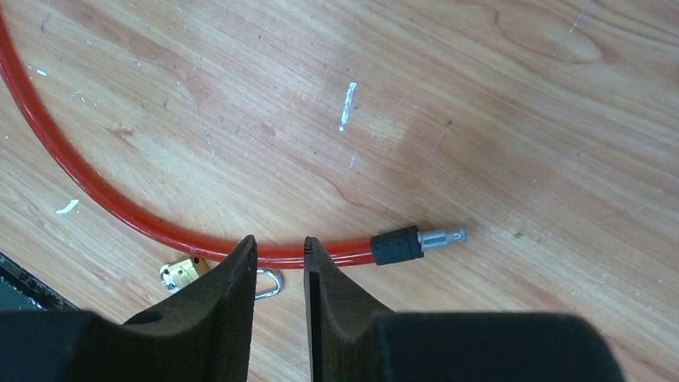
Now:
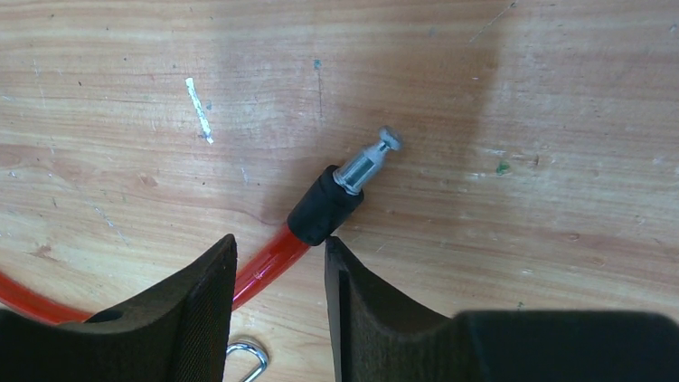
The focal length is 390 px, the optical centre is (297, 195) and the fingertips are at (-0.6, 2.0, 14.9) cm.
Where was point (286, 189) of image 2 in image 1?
[375, 184]
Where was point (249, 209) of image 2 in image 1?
[339, 185]
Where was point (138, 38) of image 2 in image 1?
[333, 37]
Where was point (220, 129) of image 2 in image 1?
[353, 125]
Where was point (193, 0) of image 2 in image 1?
[393, 40]
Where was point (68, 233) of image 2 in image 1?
[161, 130]
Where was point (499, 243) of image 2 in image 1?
[492, 275]
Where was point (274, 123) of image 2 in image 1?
[396, 142]
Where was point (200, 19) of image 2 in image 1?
[389, 53]
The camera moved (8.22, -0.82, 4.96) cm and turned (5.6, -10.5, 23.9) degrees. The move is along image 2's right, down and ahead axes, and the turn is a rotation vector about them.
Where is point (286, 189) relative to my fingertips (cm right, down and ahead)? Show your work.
Match in image 1: (375, 184)
Lens distortion: small
With the camera's turn undone = (375, 184) rotated by (-5.6, 10.5, -23.9) degrees = (447, 174)
Disparity in x = 447 - 286 = 161 px
Pixels from centre = 447 - 297 = 150 px
Depth = (focal length · move right - pixels from centre · move ahead) / disparity = (390 · 8.22 - 150 · 4.96) / 161 = (3205.8 - 744) / 161 = 2461.8 / 161 = 15.3 cm
Right of the camera = (x - centre x) · depth / focal length = (286 - 297) · 15.3 / 390 = -0.4 cm
Down from the camera = (y - centre y) · depth / focal length = (189 - 195) · 15.3 / 390 = -0.2 cm
Offset = (right, down, depth) - fingertips = (-0.4, -0.2, 15.3) - (-0.6, 2.0, 14.9) = (0.2, -2.2, 0.4) cm
Would the fingertips close on that exact spot? no
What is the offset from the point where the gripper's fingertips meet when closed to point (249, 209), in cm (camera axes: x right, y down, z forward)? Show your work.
Match in image 1: (339, 185)
Lens distortion: small
With the camera's turn undone = (339, 185) rotated by (-5.6, 10.5, -23.9) degrees = (411, 191)
Disparity in x = 411 - 249 = 162 px
Pixels from centre = 411 - 297 = 114 px
Depth = (focal length · move right - pixels from centre · move ahead) / disparity = (390 · 8.22 - 114 · 4.96) / 162 = (3205.8 - 565.44) / 162 = 2640.36 / 162 = 16.3 cm
Right of the camera = (x - centre x) · depth / focal length = (249 - 297) · 16.3 / 390 = -2.0 cm
Down from the camera = (y - centre y) · depth / focal length = (209 - 195) · 16.3 / 390 = 0.6 cm
Offset = (right, down, depth) - fingertips = (-2.0, 0.6, 16.3) - (-0.6, 2.0, 14.9) = (-1.4, -1.4, 1.4) cm
Would the fingertips close on that exact spot? no
